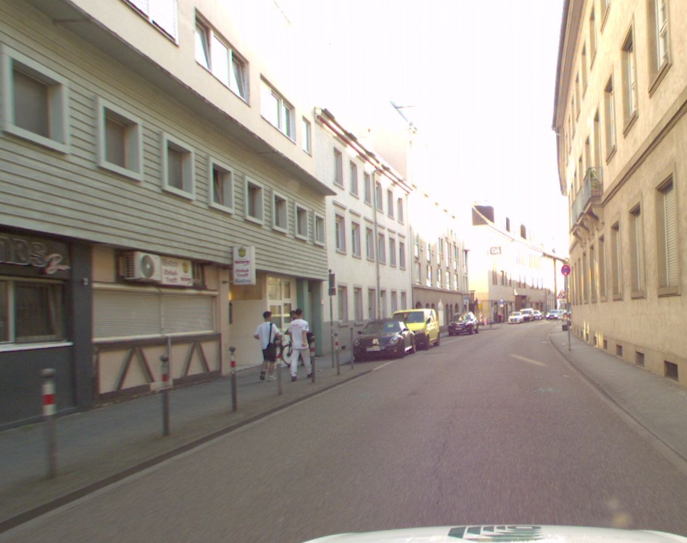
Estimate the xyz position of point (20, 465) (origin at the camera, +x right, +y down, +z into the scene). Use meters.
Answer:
(-3.37, 2.13, 7.20)

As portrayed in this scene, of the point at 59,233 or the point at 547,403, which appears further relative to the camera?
the point at 59,233

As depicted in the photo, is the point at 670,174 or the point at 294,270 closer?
the point at 670,174

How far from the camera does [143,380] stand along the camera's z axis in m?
12.8

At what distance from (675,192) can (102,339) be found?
427 inches

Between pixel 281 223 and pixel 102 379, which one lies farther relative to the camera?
pixel 281 223

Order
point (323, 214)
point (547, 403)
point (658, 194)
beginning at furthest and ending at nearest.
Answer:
point (323, 214), point (658, 194), point (547, 403)

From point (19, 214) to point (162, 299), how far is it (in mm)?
4250

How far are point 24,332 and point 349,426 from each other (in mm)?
5351

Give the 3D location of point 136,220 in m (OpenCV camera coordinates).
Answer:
(-3.72, -0.93, 12.35)

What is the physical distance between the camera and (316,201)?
75.0 feet

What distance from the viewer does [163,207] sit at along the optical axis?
13.2m

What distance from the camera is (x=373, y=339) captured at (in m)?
20.6

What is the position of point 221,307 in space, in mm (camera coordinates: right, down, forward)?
(-2896, 970, 15956)

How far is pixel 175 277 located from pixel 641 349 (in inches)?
424

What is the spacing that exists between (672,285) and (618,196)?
5.99 meters

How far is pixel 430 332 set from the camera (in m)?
26.3

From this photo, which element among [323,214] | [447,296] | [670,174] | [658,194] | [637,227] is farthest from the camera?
[447,296]

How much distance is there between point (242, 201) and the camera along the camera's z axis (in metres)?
16.8

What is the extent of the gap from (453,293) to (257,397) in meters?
40.9

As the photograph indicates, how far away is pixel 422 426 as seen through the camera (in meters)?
7.53

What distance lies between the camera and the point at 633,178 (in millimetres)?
12925

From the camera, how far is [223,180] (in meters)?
15.9
